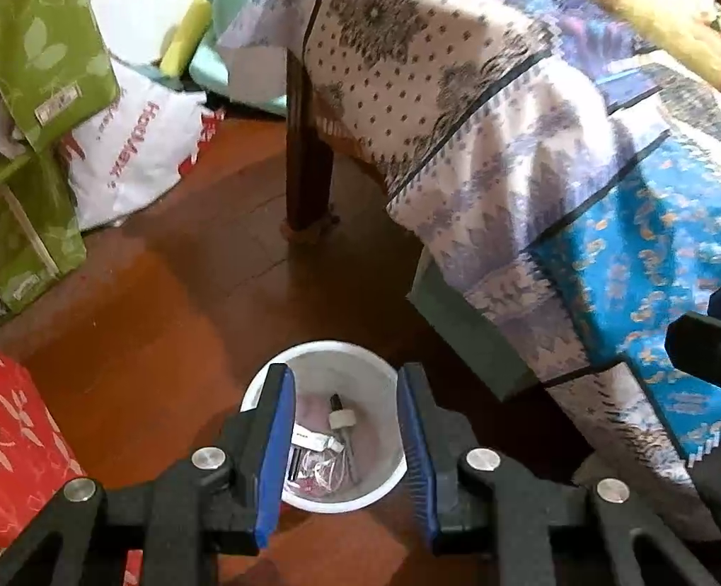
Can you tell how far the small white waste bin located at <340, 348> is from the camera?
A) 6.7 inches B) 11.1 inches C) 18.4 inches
C
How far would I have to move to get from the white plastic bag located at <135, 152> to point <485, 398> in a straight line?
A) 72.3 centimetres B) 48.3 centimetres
A
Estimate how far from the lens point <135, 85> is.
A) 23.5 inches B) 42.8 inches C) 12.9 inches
A
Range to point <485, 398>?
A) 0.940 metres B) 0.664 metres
B
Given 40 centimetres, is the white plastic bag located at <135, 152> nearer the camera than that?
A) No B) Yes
A
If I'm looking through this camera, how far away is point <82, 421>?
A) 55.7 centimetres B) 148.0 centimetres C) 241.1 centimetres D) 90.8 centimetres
A
